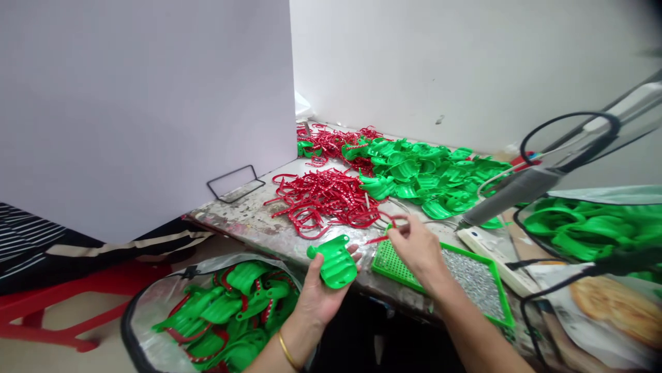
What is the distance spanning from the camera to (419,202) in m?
0.56

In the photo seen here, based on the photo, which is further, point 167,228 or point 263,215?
point 167,228

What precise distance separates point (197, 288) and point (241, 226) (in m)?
0.28

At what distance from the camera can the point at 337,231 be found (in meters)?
0.43

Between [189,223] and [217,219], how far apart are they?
0.801ft

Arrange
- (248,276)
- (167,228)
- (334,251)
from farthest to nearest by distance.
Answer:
1. (167,228)
2. (248,276)
3. (334,251)

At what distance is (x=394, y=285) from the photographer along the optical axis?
0.34m

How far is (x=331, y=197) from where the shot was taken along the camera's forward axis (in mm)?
503

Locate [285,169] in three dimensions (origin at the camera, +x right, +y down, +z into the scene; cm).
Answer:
(-20.3, -8.6, 66.8)

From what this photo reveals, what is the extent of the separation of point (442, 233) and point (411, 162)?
1.124 ft

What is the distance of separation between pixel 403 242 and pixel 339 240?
0.457ft

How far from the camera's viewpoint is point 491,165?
82.5 centimetres

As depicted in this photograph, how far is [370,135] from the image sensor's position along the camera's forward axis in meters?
1.11

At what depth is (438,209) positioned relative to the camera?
20.59 inches

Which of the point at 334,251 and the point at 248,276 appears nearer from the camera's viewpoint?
the point at 334,251

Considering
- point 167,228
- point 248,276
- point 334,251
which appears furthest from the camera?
point 167,228

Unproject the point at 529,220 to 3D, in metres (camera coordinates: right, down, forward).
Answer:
(0.642, 0.156, 0.535)

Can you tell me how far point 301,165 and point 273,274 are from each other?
1.705 ft

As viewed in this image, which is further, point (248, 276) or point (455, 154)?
point (455, 154)

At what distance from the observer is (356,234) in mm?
436

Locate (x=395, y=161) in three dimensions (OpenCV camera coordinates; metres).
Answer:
(0.241, -0.124, 0.642)

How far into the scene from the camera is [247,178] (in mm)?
552

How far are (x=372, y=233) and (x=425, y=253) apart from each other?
0.687ft
